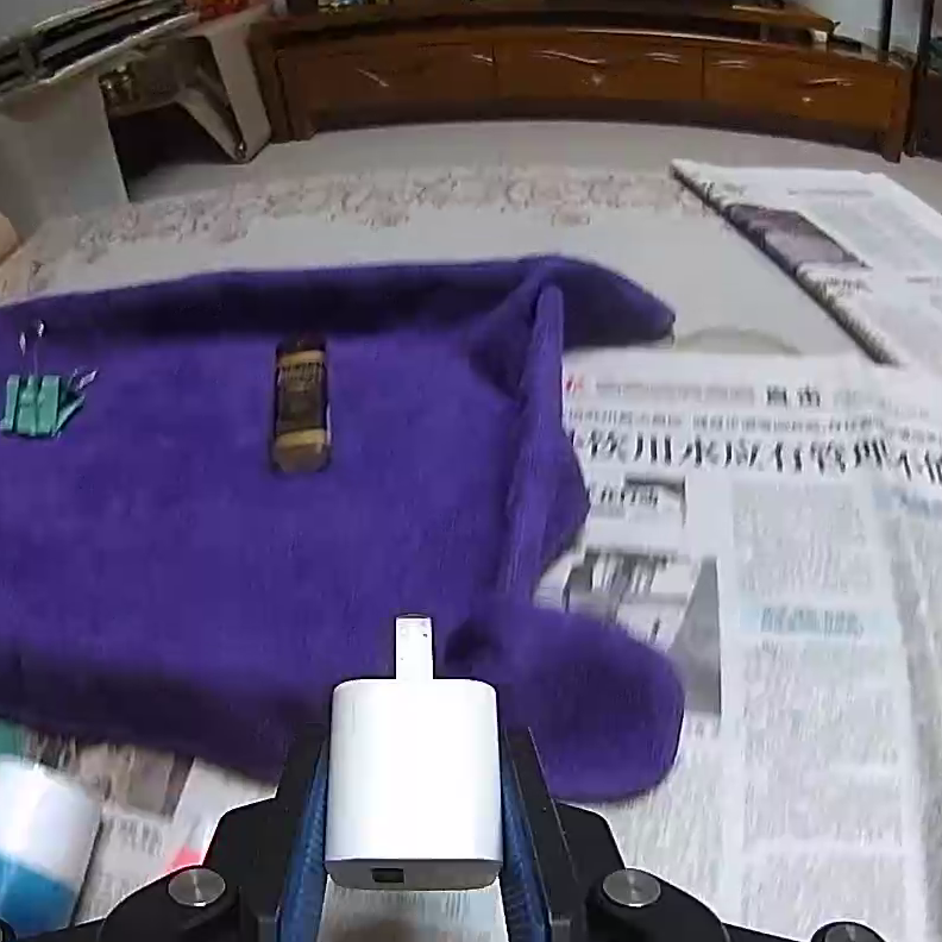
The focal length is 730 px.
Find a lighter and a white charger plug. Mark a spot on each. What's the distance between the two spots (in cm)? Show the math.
Lighter: at (301, 407), depth ≈ 28.1 cm
White charger plug: at (414, 787), depth ≈ 10.0 cm
Difference in the image plane ≈ 10.3 cm
Depth difference = 28.1 - 10.0 = 18.1 cm
Distance = √(difference in the image plane² + depth difference²) = √(10.3² + 18.1²) = 20.8 cm
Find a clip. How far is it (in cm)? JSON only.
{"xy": [37, 404], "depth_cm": 31.5}
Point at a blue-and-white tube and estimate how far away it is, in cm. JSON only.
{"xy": [19, 853], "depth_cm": 15.6}
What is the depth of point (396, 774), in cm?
10.1
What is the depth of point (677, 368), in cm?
29.2
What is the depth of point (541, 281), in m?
0.275
